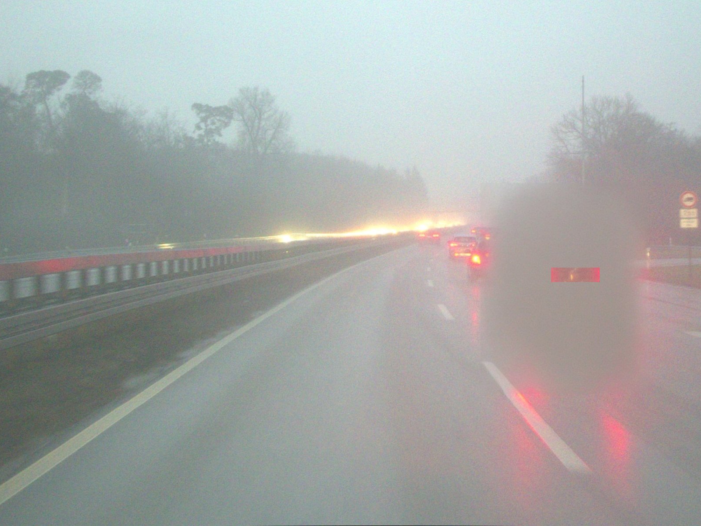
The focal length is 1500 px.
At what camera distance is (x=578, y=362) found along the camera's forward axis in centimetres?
2150

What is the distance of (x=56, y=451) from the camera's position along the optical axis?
35.4ft

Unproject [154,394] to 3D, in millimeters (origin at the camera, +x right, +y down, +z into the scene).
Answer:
(-1865, 1241, 14359)

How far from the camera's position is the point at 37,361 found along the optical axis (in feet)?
53.9

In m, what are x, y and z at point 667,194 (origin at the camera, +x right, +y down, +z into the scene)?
(11.05, -2.39, 52.16)

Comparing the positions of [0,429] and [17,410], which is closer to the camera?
[0,429]

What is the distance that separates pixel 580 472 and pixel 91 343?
432 inches

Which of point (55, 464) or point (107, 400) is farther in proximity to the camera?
point (107, 400)

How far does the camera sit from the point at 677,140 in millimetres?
51961

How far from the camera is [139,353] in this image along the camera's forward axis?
18.2 m

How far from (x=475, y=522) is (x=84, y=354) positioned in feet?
34.1

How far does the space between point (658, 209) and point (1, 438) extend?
43120mm

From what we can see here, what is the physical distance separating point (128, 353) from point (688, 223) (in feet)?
122

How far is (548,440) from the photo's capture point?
454 inches

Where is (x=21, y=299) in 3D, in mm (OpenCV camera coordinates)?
(-3588, 397, 16432)

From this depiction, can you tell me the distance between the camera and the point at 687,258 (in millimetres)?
52048

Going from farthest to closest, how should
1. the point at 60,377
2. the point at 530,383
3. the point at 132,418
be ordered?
the point at 530,383
the point at 60,377
the point at 132,418

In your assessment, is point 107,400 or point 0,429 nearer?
point 0,429

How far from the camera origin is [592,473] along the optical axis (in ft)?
32.8

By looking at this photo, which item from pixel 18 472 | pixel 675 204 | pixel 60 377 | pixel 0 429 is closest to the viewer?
pixel 18 472

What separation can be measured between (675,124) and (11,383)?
40109 millimetres

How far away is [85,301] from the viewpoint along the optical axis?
1887 cm

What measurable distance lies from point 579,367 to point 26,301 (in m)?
8.60
